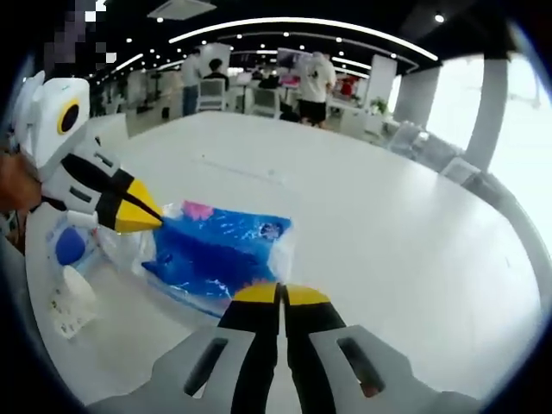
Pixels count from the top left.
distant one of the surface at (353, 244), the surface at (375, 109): the surface at (375, 109)
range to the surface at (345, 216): 321 millimetres
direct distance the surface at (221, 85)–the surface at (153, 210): 2865 millimetres
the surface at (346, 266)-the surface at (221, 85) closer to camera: the surface at (346, 266)
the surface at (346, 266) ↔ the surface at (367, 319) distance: 83 millimetres
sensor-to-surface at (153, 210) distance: 144 millimetres
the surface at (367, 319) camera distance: 168 millimetres
